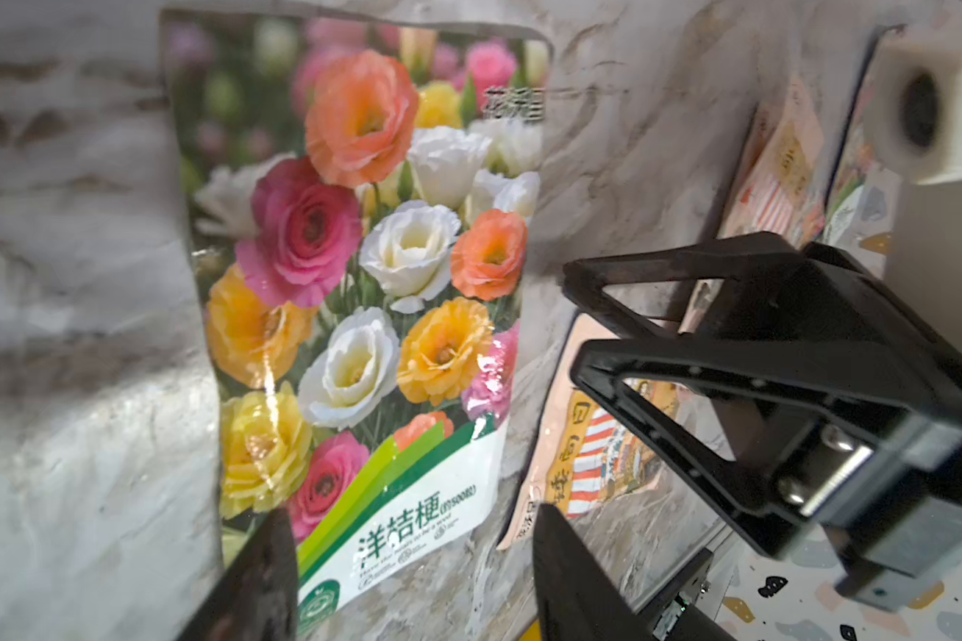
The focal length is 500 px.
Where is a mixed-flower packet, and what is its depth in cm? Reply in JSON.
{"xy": [361, 133], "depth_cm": 12.2}
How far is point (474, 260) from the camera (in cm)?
16.1
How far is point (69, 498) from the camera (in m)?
0.10
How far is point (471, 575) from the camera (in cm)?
22.3
